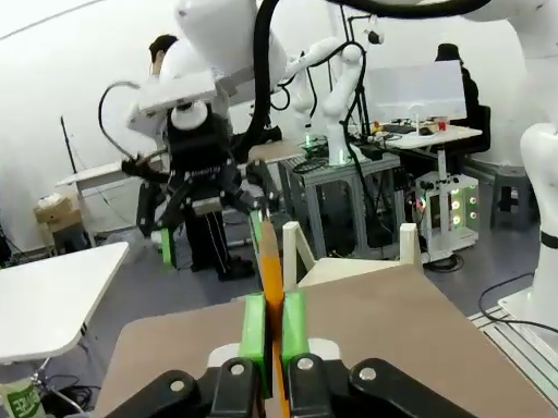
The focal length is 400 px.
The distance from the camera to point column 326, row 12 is 3.63 metres.
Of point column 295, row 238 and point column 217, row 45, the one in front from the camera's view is point column 217, row 45.
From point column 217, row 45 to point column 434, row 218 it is 2.49 metres.
